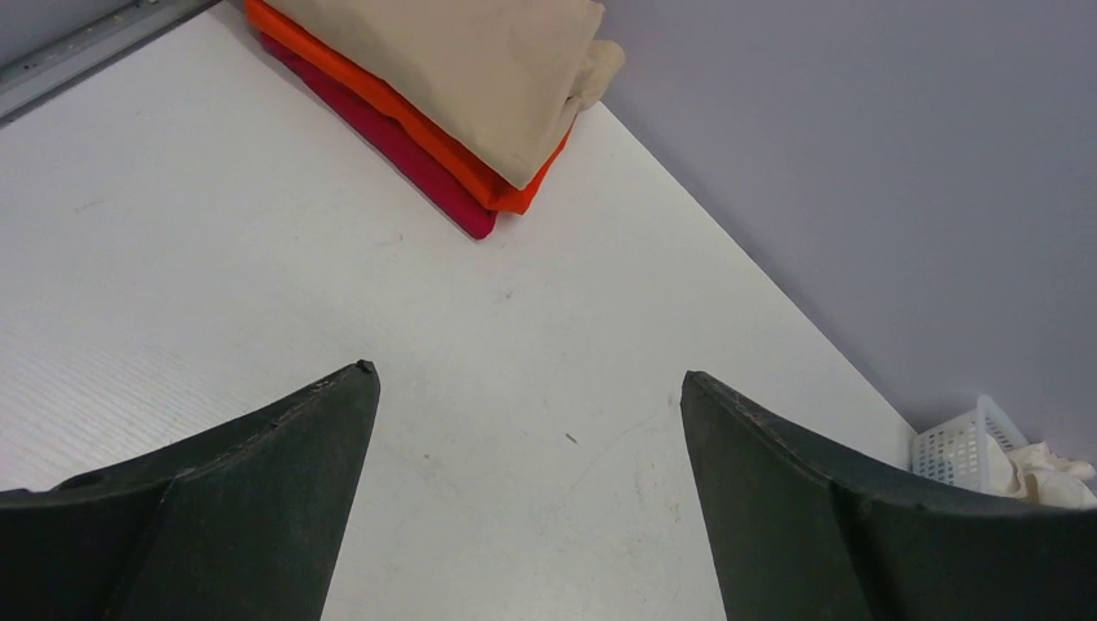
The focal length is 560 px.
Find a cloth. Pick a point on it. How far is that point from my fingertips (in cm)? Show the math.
Where the fingertips would meet: at (526, 381), depth ≈ 14.9 cm
Cloth: at (371, 123), depth ≈ 41.1 cm
Forward = object depth - fingertip depth = 41.1 - 14.9 = 26.2 cm
Right of the fingertips ≈ -12.3 cm
Down from the fingertips ≈ -16.0 cm
Total distance = √(forward² + right² + down²) = √(26.2² + (-12.3)² + (-16.0)²) = 33.1 cm
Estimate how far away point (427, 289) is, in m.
0.414
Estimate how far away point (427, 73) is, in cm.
37.9
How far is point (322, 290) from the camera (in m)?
0.368
